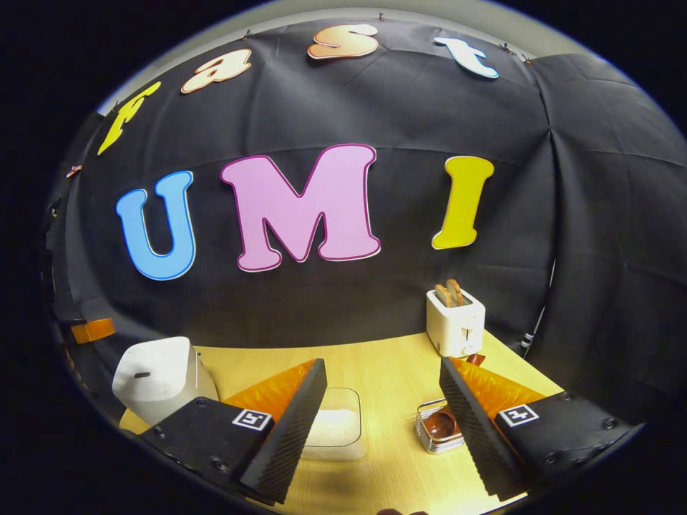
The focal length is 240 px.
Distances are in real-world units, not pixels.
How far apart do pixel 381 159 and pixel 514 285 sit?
60.8 cm

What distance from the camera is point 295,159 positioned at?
1.514 ft

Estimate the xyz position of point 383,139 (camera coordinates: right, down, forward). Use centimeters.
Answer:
(8.4, -31.5, 47.0)

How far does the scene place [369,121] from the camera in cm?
45.2

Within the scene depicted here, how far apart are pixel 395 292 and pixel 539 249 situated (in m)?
0.507

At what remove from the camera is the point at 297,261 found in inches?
21.94

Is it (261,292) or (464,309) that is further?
(261,292)

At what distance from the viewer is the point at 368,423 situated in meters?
0.355

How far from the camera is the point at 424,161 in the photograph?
0.498 metres

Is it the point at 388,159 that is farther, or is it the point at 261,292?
the point at 261,292

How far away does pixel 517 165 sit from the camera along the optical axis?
1.678ft

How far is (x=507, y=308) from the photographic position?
0.624 metres

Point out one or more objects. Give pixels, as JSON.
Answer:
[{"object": "wire holder", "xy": [436, 429]}]

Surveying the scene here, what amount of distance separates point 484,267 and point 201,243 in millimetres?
817

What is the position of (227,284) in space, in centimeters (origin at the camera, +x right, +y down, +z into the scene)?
(-31.5, 7.8, 56.8)

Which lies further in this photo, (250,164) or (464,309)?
(464,309)

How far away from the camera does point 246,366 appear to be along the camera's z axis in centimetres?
60.0

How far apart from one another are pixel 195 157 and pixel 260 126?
0.591 feet
